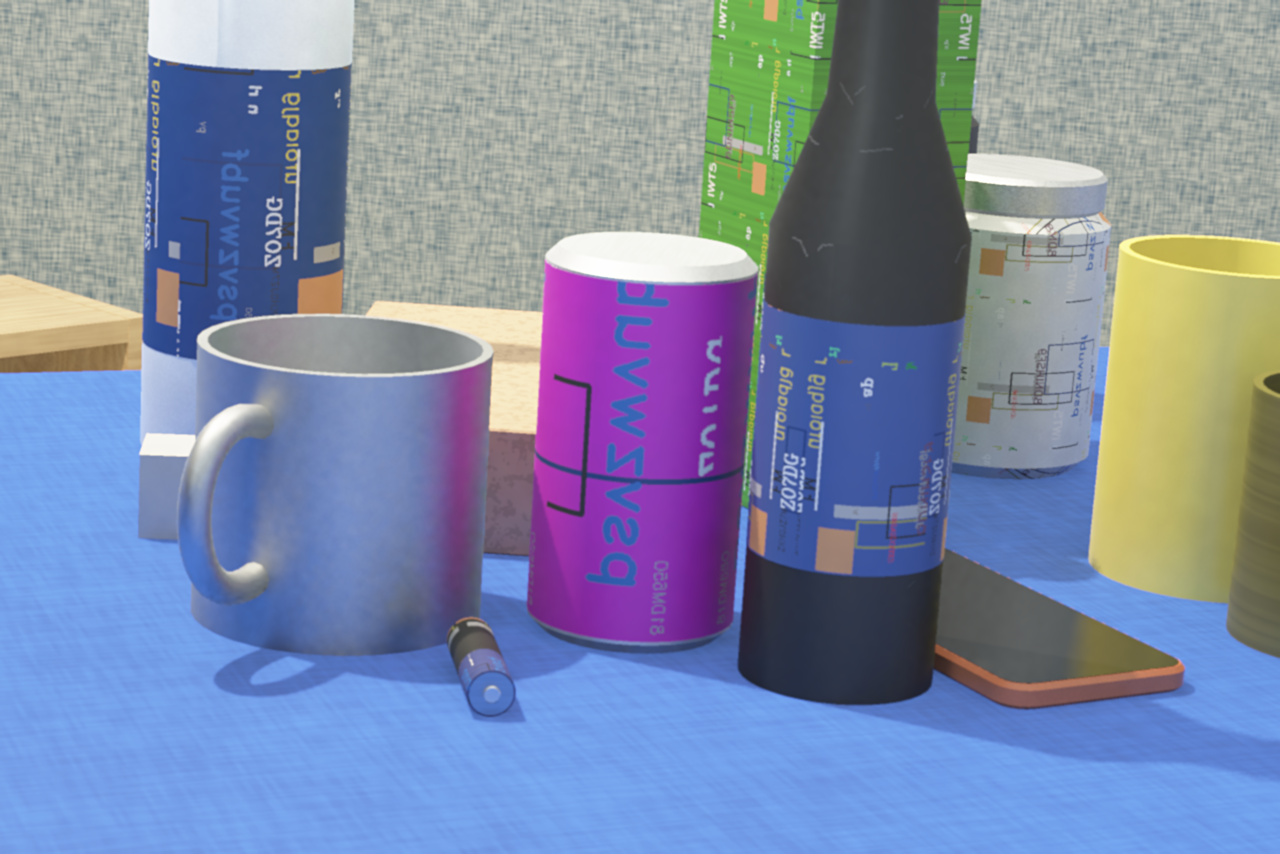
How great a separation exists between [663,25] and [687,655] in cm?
307.5

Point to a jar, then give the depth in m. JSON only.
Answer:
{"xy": [1030, 316], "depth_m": 1.112}

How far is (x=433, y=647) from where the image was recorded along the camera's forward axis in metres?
0.879

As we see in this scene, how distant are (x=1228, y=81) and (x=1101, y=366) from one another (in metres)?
2.663

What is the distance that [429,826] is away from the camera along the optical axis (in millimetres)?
735

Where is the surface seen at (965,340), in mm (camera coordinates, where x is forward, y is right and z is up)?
(1118, 127, 34)

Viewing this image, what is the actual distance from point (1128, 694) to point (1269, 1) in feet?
10.418

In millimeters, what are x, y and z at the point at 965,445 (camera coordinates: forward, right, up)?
(1126, 128, -7)

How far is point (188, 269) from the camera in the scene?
106.3cm

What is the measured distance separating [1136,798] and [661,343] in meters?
0.196

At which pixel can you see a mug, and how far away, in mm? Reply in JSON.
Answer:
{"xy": [336, 483], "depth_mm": 853}

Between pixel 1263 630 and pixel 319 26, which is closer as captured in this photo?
pixel 1263 630

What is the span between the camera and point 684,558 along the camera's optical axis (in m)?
0.878

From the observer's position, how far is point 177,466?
97.2cm

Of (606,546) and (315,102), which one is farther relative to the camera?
(315,102)

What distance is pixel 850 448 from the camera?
32.73 inches

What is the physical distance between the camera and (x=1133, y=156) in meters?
3.943

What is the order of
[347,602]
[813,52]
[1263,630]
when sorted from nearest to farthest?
[347,602] < [1263,630] < [813,52]

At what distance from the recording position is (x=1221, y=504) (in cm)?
97.2
